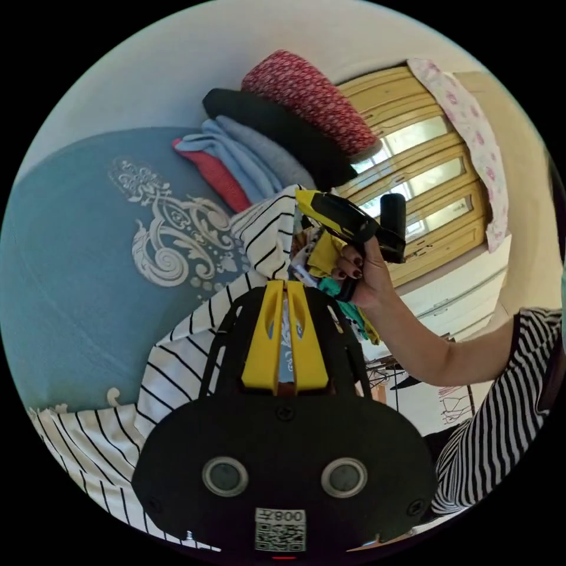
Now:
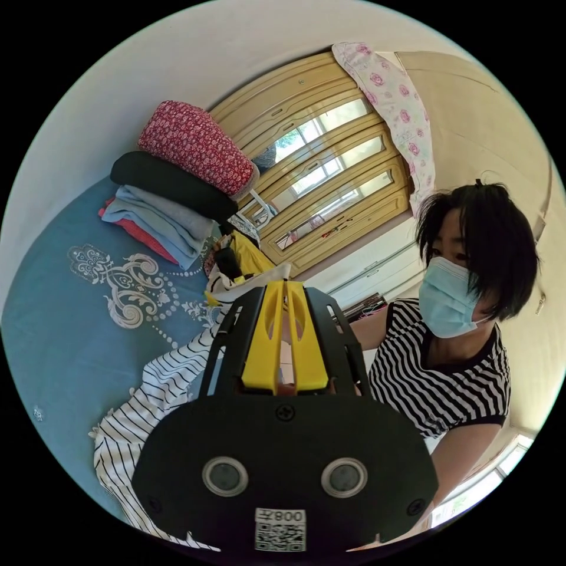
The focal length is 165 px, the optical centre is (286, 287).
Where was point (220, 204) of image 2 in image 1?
[337, 162]
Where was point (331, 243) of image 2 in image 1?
[407, 270]
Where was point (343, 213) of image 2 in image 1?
[424, 237]
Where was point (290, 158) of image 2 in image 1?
[376, 169]
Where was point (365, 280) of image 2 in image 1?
[432, 319]
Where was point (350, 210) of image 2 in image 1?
[431, 234]
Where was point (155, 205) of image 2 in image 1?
[250, 143]
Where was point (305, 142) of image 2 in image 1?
[391, 155]
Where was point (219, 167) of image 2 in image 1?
[345, 117]
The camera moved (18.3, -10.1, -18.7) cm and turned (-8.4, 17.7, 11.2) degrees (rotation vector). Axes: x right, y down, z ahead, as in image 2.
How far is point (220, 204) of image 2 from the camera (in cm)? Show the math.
Same point in image 1: (337, 162)
Lens distortion: too large to triangulate
Depth: about 49.6 cm
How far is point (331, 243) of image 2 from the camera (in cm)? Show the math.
Same point in image 1: (407, 270)
Lens distortion: too large to triangulate
Depth: about 229.3 cm
